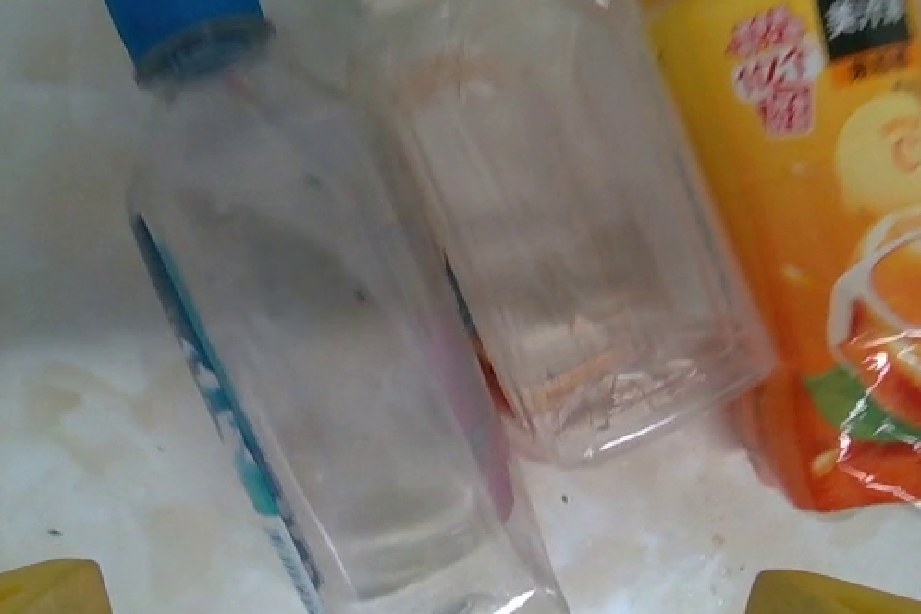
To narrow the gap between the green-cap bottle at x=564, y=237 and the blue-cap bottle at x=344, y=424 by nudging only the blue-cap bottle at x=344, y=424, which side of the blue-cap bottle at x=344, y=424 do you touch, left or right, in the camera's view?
left
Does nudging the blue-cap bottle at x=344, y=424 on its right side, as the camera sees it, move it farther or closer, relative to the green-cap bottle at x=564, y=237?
farther
